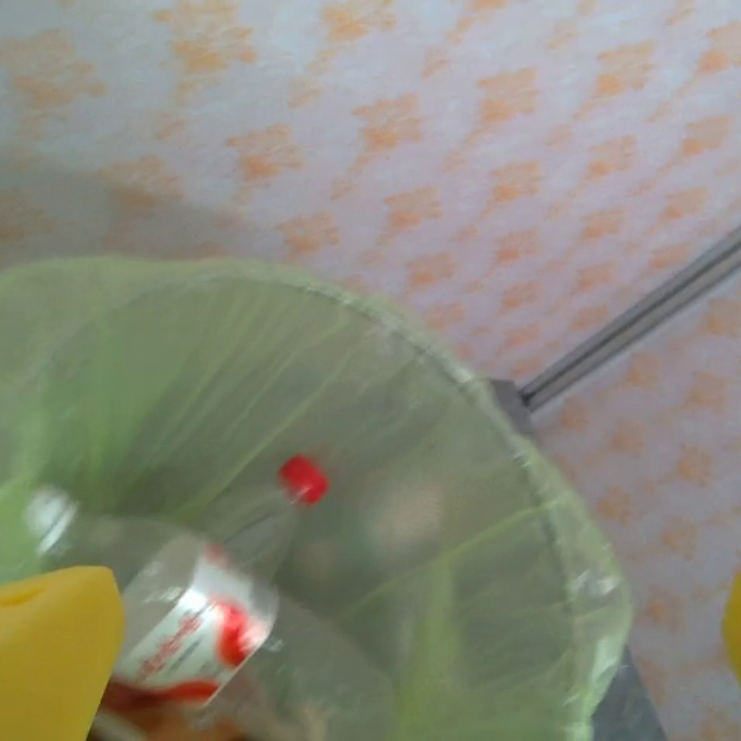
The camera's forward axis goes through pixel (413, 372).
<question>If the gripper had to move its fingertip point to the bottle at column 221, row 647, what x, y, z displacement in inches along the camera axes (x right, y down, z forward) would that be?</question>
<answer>-3.5, 3.6, 7.2</answer>
